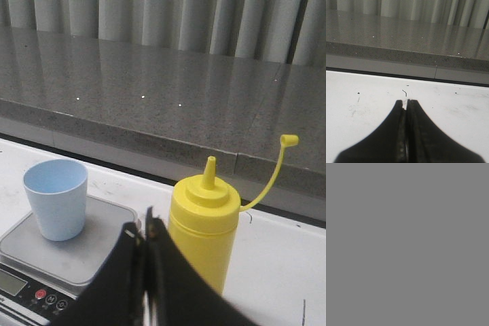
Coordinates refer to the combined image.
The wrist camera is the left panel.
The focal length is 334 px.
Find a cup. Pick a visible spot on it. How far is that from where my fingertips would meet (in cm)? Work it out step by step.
Where the fingertips would meet: pixel (146, 246), depth ~ 11.7 cm
Cup: pixel (56, 198), depth ~ 37.7 cm
Forward = object depth - fingertip depth = 37.7 - 11.7 = 26.0 cm
Right of the fingertips ~ -9.5 cm
Down from the fingertips ~ 1.7 cm
Distance = sqrt(forward**2 + right**2 + down**2) = sqrt(26.0**2 + (-9.5)**2 + 1.7**2) = 27.7 cm
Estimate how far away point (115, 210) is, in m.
0.479
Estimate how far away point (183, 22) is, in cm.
106.0
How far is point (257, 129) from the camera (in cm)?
59.3
